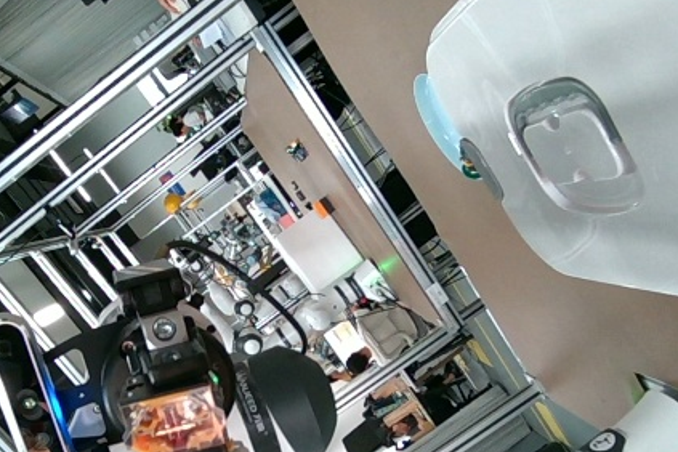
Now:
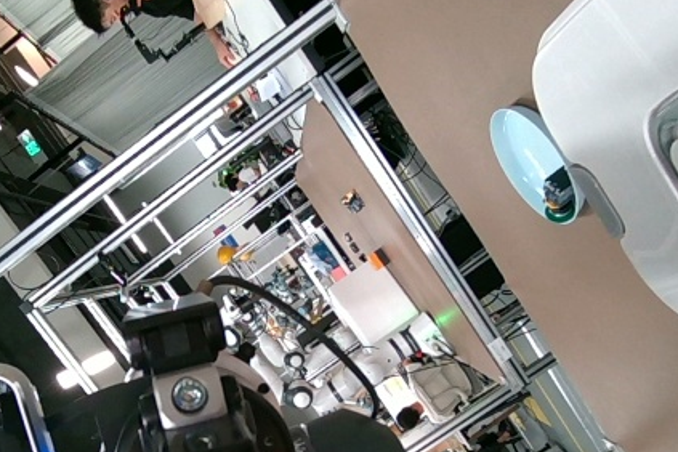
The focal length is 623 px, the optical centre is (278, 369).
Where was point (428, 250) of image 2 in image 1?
[369, 200]
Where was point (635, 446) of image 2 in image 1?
[550, 379]
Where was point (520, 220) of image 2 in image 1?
[445, 175]
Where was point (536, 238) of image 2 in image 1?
[460, 191]
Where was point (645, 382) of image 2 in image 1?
[553, 321]
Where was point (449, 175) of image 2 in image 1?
[383, 130]
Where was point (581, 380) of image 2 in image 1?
[504, 321]
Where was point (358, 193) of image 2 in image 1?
[301, 142]
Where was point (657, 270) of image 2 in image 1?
[528, 227]
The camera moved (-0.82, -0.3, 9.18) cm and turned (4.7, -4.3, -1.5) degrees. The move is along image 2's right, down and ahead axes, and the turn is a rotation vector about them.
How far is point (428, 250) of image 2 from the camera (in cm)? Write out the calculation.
Same point in image 1: (369, 200)
Lens distortion: small
Corrected for the turn = (369, 200) rotated by (-4.7, 4.3, 1.5) degrees = (419, 255)
Disparity in x = 419 - 428 = -9 px, too small to triangulate
Depth by eye ≈ 198.0 cm
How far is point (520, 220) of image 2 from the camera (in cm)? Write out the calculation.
Same point in image 1: (445, 175)
Lens distortion: small
Corrected for the turn = (445, 175) rotated by (-4.7, 4.3, 1.5) degrees = (496, 231)
Disparity in x = 496 - 520 = -24 px
Pixels from centre = 496 - 278 = 218 px
Depth = (focal length × move right - pixels from centre × move ahead) / disparity = (623 × (-0.82) - 218 × 9.18) / (-24) = (-510.86 - 2001.24) / (-24) = -2512.1 / (-24) = 104.7 cm
